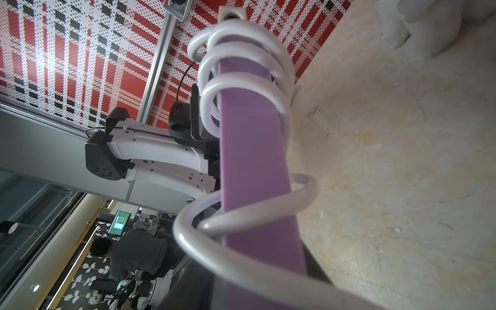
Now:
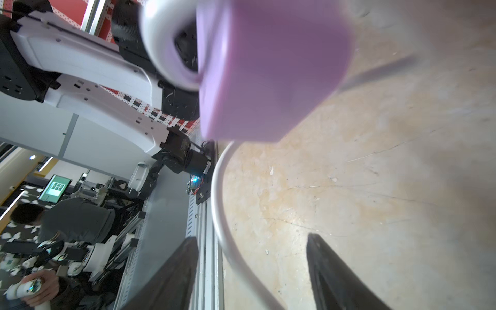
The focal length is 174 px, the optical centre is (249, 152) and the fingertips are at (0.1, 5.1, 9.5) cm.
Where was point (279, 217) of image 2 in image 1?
[339, 268]
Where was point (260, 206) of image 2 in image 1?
[314, 252]
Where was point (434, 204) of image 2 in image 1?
out of view
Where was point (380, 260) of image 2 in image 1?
out of view
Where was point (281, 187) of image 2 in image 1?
[336, 234]
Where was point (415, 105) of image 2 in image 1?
[484, 148]
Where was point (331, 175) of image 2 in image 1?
[392, 225]
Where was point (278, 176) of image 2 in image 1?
[330, 220]
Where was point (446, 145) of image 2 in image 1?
out of view
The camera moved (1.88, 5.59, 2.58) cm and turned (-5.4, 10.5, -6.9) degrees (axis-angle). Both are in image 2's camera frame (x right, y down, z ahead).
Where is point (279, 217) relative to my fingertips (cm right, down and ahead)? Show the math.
In image 1: (339, 268)
Lens distortion: small, but non-square pixels can throw off triangulation
Depth: about 27.6 cm
Right of the camera: about 4.8 cm
Down from the camera: about 9.6 cm
Offset = (right, down, depth) - fingertips = (4.8, 9.6, 27.6) - (0.1, 5.1, 9.5) = (4.7, 4.5, 18.1) cm
If I closed now, would that point be between the fingertips? no
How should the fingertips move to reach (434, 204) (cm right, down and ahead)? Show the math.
In image 1: out of view, so can't triangulate
Depth: about 16.1 cm
Right of the camera: about 17.2 cm
Down from the camera: about 4.5 cm
Offset = (right, down, depth) - fingertips = (17.2, 4.5, 16.1) - (0.1, 5.1, 9.5) = (17.1, -0.6, 6.6) cm
If I closed now, would that point be between the fingertips? no
